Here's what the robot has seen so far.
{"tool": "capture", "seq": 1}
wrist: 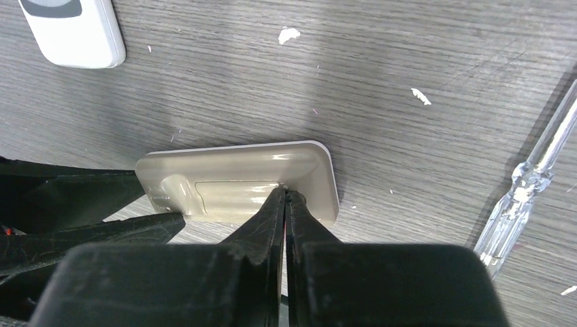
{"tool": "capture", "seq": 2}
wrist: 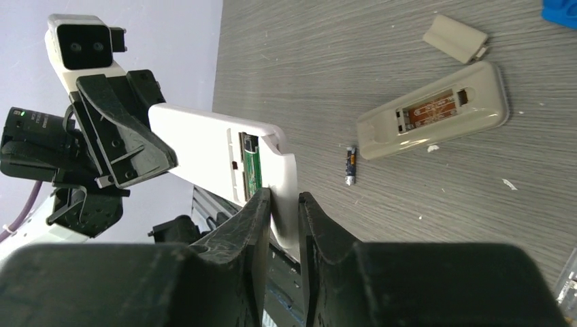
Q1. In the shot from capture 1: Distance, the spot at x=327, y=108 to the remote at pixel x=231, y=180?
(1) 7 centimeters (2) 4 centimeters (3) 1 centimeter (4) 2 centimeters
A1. (1)

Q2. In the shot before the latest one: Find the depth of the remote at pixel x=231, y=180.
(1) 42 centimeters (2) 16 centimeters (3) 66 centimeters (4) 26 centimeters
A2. (2)

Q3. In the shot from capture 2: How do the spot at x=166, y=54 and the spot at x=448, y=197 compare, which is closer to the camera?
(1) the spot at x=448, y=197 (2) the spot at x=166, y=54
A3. (1)

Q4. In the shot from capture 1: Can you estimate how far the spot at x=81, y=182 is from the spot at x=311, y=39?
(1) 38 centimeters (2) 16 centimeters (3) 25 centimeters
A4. (2)

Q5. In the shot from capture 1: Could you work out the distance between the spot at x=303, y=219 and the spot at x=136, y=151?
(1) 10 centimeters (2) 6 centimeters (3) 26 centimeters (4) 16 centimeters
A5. (4)

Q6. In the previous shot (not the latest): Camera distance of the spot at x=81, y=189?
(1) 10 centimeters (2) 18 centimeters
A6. (2)

